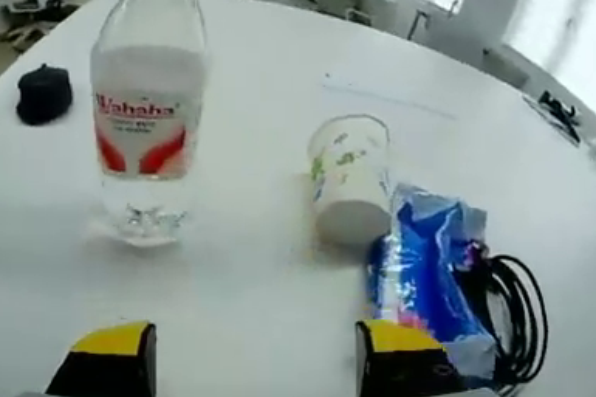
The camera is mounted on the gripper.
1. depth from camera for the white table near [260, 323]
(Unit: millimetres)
179 millimetres.
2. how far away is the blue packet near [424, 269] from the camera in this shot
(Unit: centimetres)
20.2 centimetres.
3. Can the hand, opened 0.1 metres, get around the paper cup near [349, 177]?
Yes.
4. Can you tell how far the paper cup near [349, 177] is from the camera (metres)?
0.213 metres.
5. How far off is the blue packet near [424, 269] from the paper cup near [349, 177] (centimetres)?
8.5 centimetres.
